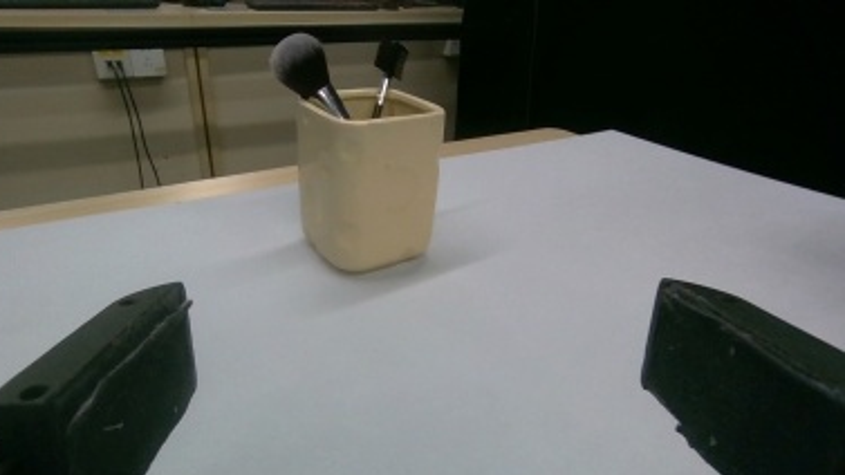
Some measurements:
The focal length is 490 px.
### How much jaw opening does the cup require? Answer in a sentence.
That'd be about 0.096 m.

### At what distance from the camera does the cup appear? Answer in a sentence.
Its depth is about 0.295 m.

### How far is the makeup brush @ [299, 59] from where the picture was taken? Tell me briefly.
About 0.307 m from the camera.

